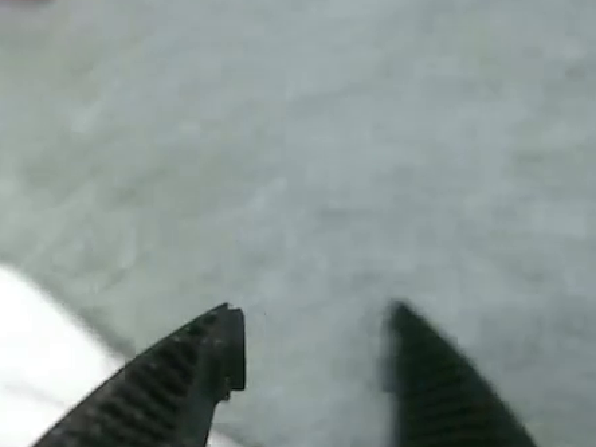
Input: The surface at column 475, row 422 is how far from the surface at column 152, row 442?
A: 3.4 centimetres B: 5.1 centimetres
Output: B
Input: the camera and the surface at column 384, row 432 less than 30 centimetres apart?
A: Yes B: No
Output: A
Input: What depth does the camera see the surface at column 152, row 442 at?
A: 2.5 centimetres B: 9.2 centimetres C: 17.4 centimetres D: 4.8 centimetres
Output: B
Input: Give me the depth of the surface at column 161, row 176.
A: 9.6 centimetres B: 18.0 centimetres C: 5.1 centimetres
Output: B
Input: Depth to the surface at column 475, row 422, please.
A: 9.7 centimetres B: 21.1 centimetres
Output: A
